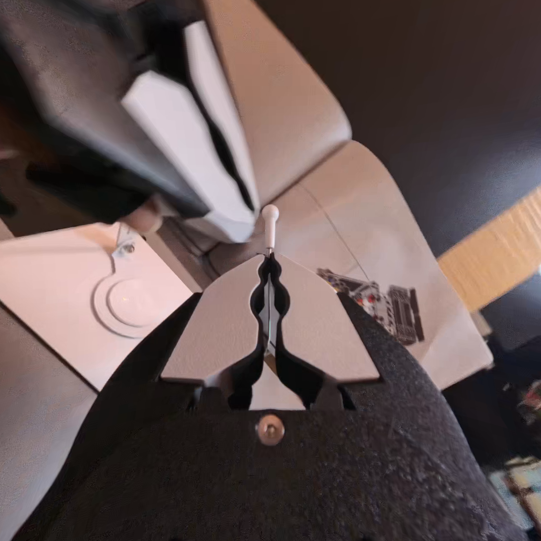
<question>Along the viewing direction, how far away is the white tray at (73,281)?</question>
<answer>23.5cm</answer>
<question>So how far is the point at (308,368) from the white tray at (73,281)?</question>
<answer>27.4cm</answer>
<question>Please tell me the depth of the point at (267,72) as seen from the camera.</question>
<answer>12.7cm</answer>
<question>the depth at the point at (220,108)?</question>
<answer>9.6cm</answer>
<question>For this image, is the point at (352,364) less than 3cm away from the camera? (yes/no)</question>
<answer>no</answer>
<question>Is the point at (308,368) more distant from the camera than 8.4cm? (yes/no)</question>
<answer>no</answer>
